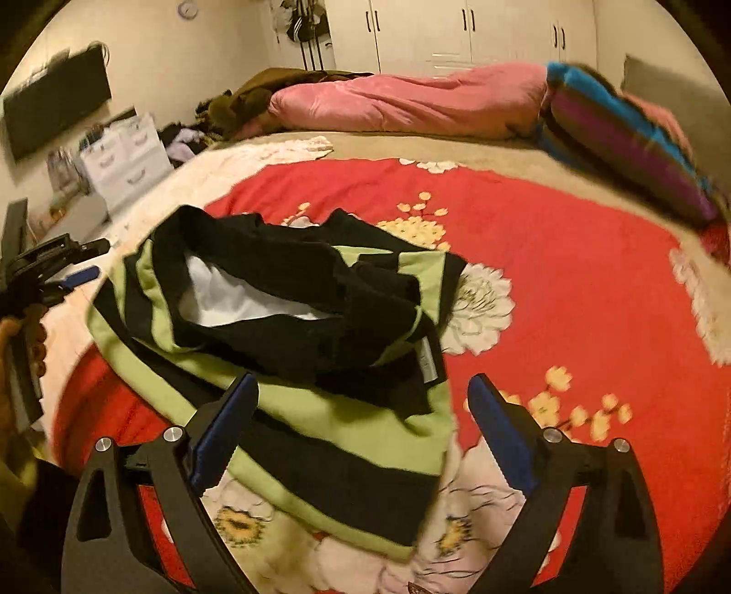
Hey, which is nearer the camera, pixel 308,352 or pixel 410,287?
Pixel 308,352.

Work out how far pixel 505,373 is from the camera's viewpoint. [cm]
19.2 cm.

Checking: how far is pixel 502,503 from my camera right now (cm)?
12.5 cm.

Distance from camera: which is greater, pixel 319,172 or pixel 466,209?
Pixel 319,172.

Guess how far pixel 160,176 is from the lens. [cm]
126.9 cm.

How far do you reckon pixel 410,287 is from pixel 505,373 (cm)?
10.2 cm.

